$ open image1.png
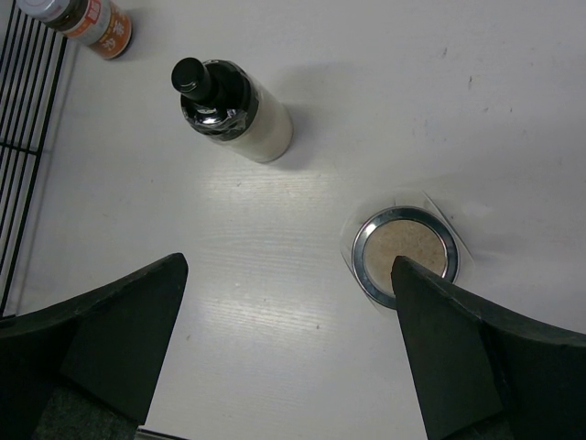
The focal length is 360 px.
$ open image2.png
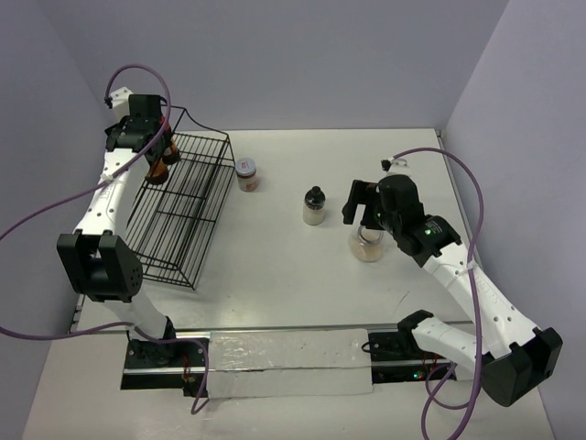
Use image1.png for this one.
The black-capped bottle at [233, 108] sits 26.3cm from the camera.
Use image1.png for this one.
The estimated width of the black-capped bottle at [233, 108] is 5.6cm.
